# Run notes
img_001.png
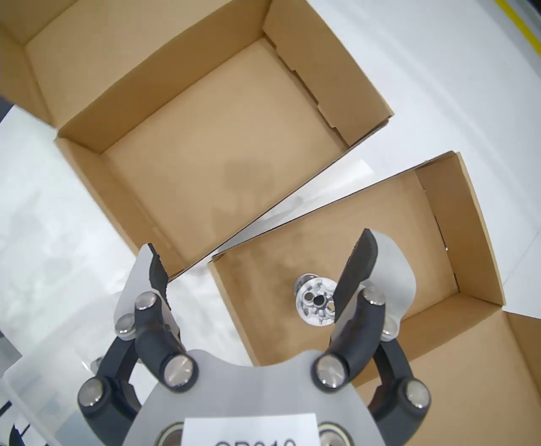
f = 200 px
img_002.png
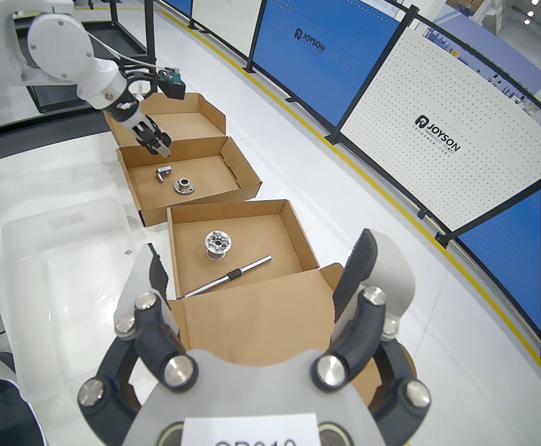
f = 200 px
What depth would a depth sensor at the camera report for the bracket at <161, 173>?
It's about 55 centimeters away.

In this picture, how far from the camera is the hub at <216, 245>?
The hub at <216, 245> sits about 45 centimeters away.

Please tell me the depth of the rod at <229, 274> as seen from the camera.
Looks like 45 centimeters.

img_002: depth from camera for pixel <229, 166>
The depth is 65 centimeters.

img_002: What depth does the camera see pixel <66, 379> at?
Depth: 30 centimeters.

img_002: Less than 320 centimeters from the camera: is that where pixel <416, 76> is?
yes

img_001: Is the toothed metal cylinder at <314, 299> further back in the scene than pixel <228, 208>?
no

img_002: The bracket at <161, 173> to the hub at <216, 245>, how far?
My estimate is 26 centimeters.

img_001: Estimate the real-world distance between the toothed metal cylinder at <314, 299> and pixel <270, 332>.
Roughly 10 centimeters in a straight line.

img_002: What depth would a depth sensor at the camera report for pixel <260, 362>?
Roughly 33 centimeters.

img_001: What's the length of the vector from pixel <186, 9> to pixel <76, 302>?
Looks like 41 centimeters.

